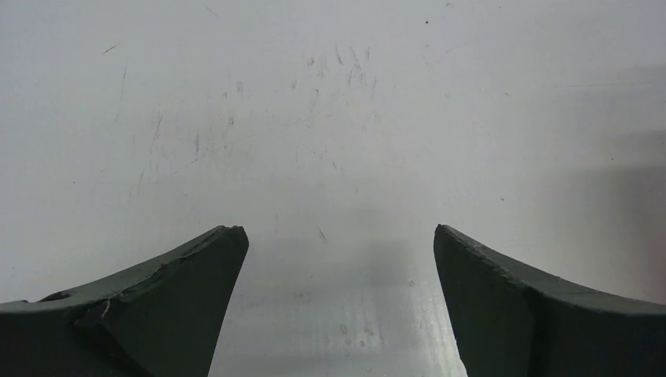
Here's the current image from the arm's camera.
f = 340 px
deeper object, the spot at pixel column 504, row 193 vs the spot at pixel column 125, row 27: The spot at pixel column 125, row 27
the spot at pixel column 184, row 79 camera depth: 24.8 cm
the spot at pixel column 342, row 103 distance from viewpoint: 24.3 cm
the spot at pixel column 173, row 51 z-depth: 25.5 cm
more distant: the spot at pixel column 113, row 18 or the spot at pixel column 73, row 205: The spot at pixel column 113, row 18
straight-line distance the spot at pixel column 184, row 79 to the spot at pixel column 125, row 27: 7.1 cm
